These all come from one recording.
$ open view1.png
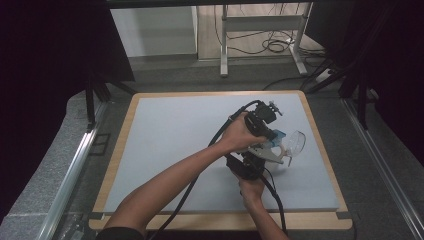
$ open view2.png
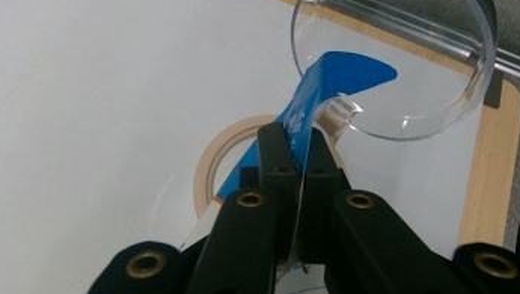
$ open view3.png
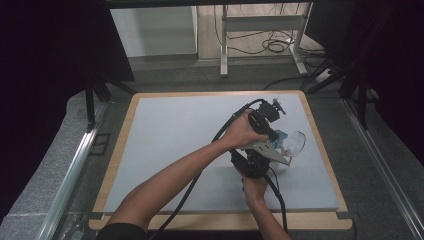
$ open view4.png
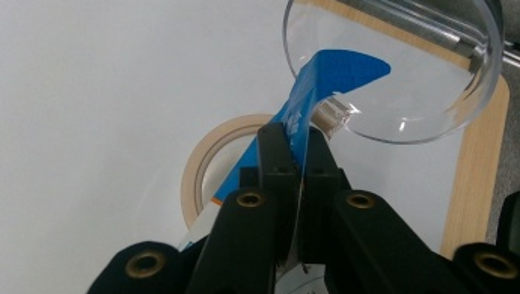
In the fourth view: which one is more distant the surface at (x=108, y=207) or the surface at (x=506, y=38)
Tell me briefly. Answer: That's the surface at (x=506, y=38).
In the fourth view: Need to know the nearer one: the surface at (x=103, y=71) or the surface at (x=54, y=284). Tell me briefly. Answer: The surface at (x=54, y=284), by the look of it.
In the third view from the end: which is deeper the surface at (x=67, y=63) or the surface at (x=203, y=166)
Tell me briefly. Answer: The surface at (x=67, y=63) lies farther out.
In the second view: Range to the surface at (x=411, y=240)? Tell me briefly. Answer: Depth: 6.3 centimetres.
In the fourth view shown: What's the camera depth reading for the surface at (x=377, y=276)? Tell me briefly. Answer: Looks like 5.6 centimetres.
